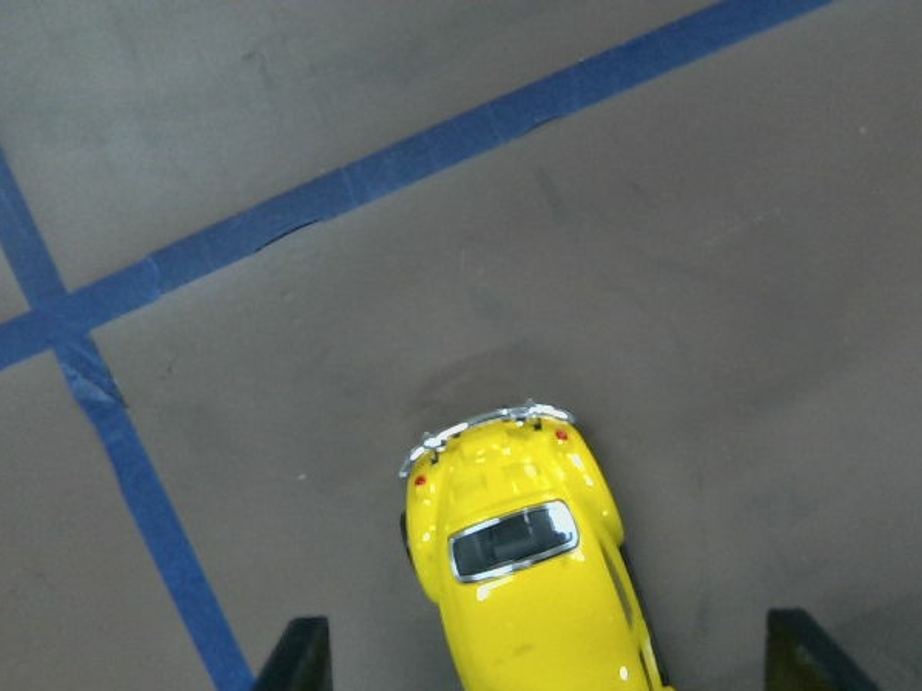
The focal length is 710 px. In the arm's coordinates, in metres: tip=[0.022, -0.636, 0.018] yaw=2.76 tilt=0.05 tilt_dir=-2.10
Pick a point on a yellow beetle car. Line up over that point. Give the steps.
Yellow beetle car: pixel (512, 532)
Where the gripper would land: (544, 633)
Error right in the image ≈ -0.007 m
Error up in the image ≈ 0.026 m
Image right, in the arm's axes = (cos(yaw), sin(yaw)) = (cos(2.76), sin(2.76)) = (-0.928, 0.372)
Image up, in the arm's axes = (-sin(yaw), cos(yaw)) = (-0.372, -0.928)
Move = error right * image right + error up * image up = -0.007 * (-0.928, 0.372) + 0.026 * (-0.372, -0.928) = (-0.003, -0.027) m
Target = tip + move = (0.022, -0.636) + (-0.003, -0.027) = (0.019, -0.663) m
Distance to move = sqrt((-0.003)^2 + (-0.027)^2) = 0.027 m
Lined up before the move (within 0.02 m)? 0.027 >= 0.02, so no
